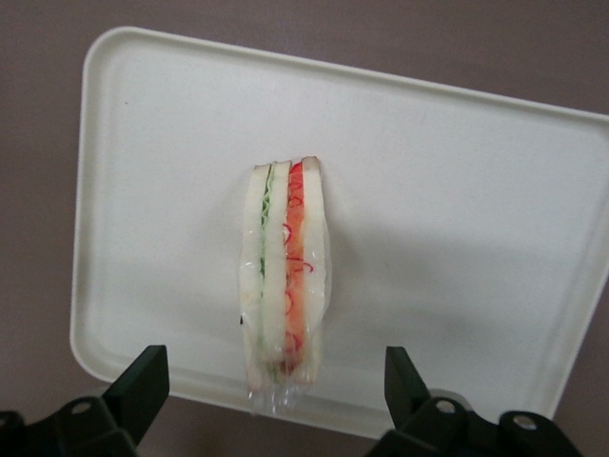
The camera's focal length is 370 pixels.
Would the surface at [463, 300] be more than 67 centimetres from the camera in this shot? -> No.
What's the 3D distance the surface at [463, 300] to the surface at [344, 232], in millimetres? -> 101 millimetres.
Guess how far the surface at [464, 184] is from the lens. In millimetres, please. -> 254 millimetres.
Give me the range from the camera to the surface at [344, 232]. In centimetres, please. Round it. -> 27 centimetres.
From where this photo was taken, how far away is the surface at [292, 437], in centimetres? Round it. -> 31 centimetres.
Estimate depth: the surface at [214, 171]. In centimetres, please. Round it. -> 27 centimetres.
